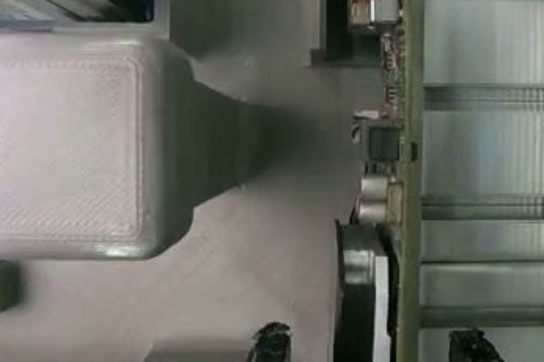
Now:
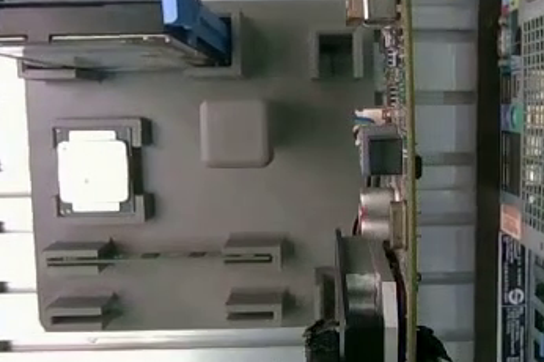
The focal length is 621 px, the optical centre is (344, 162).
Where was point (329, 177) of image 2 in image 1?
hidden
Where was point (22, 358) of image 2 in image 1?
out of view
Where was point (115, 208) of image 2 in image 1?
out of view
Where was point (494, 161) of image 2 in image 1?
out of view
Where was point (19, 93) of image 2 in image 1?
out of view
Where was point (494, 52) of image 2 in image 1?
out of view
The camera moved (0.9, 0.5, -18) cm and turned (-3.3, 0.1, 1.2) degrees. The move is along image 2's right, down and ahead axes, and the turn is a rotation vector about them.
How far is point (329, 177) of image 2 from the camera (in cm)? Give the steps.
Same point in image 1: hidden, so can't triangulate
Depth ≈ 39.9 cm
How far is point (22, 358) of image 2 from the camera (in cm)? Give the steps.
Same point in image 1: out of view, so can't triangulate
Depth ≈ 40.9 cm
